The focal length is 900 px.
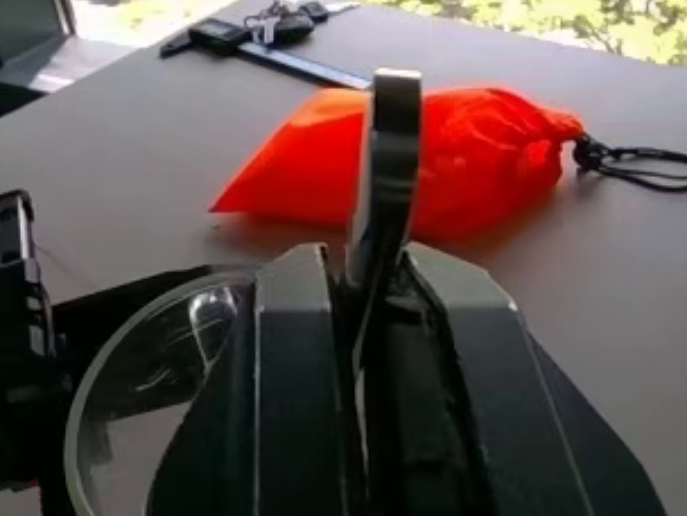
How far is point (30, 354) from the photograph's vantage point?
0.748ft

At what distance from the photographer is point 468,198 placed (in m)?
0.478

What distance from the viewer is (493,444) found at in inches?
2.59

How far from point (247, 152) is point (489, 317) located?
0.534 m

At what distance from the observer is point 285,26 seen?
72.9 centimetres

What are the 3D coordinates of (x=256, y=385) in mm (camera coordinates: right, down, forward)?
(-7, 10, 70)

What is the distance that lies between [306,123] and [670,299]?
216 mm

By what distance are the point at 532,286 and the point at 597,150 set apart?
0.115 meters

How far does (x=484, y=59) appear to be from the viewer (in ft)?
2.182

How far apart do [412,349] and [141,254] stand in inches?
18.02

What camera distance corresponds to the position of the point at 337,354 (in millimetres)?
74

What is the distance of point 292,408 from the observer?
0.222ft

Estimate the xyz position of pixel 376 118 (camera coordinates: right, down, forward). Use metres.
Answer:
(0.003, -0.012, 0.076)

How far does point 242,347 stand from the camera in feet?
0.247

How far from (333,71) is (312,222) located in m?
0.215

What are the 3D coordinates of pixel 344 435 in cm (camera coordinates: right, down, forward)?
(0.0, 1.3, 6.6)

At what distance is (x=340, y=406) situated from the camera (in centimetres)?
6.8

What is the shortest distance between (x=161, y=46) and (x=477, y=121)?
0.371 metres
